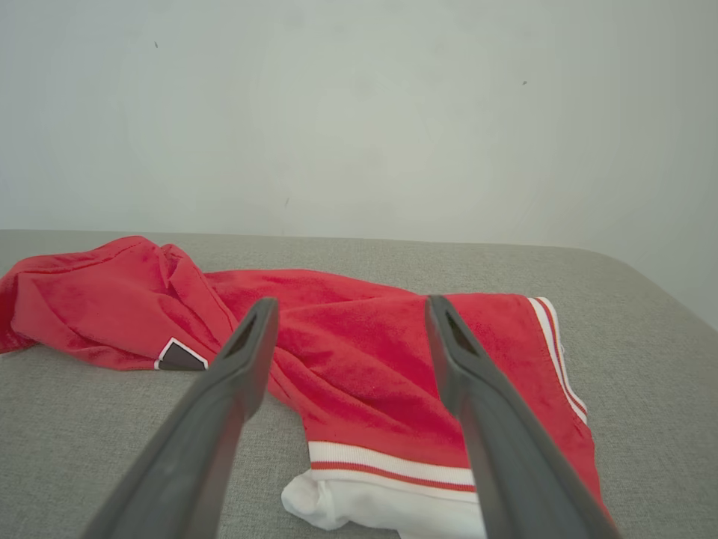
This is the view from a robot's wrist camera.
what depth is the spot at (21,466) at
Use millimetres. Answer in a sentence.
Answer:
The photo places the spot at (21,466) at a depth of 200 millimetres.
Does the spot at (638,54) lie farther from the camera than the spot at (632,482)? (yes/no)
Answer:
yes
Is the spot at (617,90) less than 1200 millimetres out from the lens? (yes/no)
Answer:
yes
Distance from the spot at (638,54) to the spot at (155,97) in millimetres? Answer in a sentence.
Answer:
The direct distance between the spot at (155,97) and the spot at (638,54) works out to 759 millimetres.
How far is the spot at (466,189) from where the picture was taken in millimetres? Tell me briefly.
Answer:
The scene depth at the spot at (466,189) is 649 millimetres.
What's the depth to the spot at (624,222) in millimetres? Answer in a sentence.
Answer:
Seen from the camera, the spot at (624,222) lies at a depth of 657 millimetres.
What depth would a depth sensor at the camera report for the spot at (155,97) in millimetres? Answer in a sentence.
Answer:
The spot at (155,97) appears at a camera distance of 614 millimetres.
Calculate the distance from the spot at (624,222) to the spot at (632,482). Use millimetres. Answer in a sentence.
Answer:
The Euclidean distance from the spot at (624,222) to the spot at (632,482) measures 604 millimetres.
